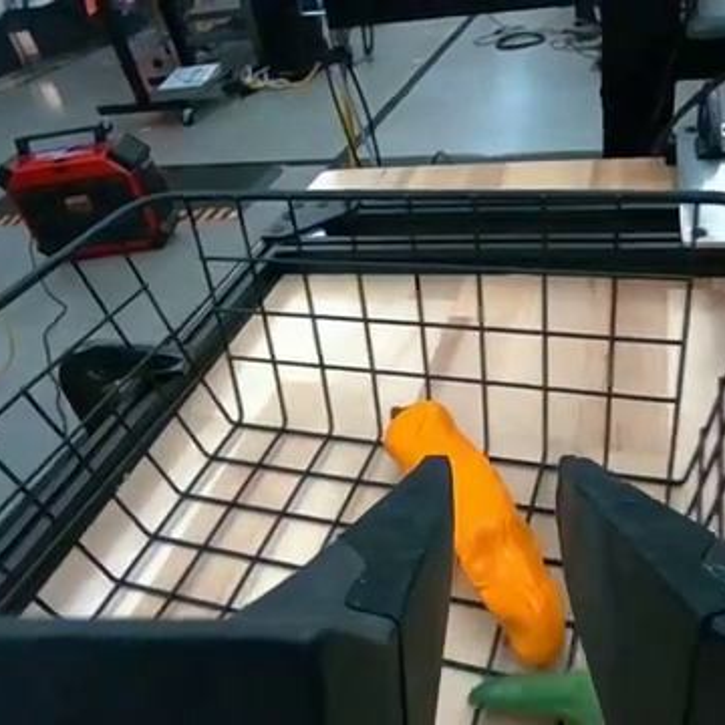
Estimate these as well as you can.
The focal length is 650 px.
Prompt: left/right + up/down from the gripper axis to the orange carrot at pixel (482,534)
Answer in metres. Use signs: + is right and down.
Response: 0.003, 0.087

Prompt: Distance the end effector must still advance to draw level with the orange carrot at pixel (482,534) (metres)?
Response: 0.113

